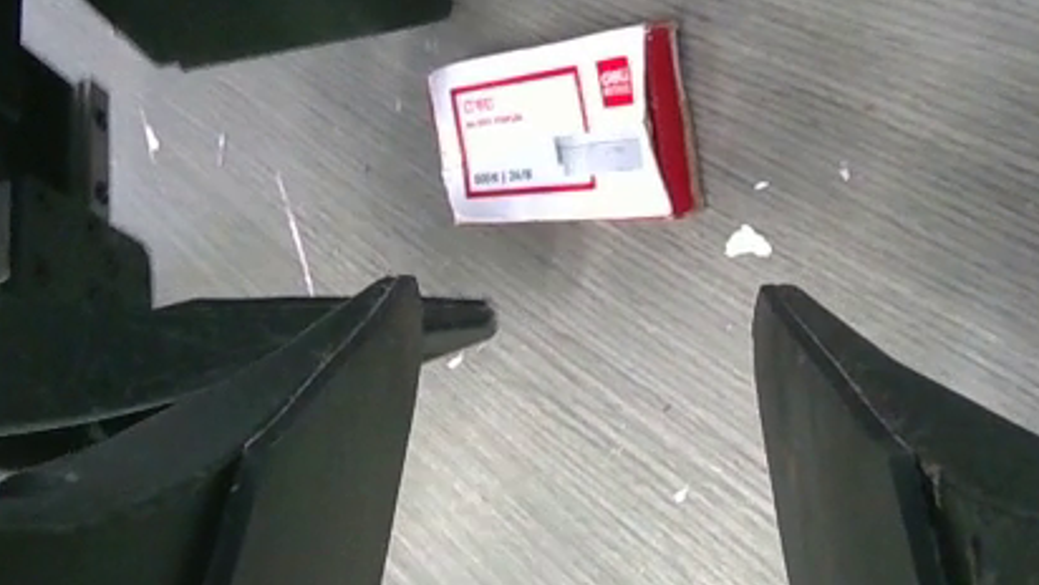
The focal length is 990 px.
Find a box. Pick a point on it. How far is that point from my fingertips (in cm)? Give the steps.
Where the fingertips would meet: pixel (584, 301), depth: about 14.9 cm
Box: pixel (563, 134), depth: about 21.4 cm
Ahead = object depth - fingertip depth = 21.4 - 14.9 = 6.5 cm
Right of the fingertips: about -0.5 cm
Down from the fingertips: about -2.8 cm
Total distance = sqrt(ahead^2 + right^2 + down^2) = sqrt(6.5^2 + (-0.5)^2 + (-2.8)^2) = 7.1 cm
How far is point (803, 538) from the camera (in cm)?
11.4
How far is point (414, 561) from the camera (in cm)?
30.1
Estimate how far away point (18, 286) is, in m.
0.18
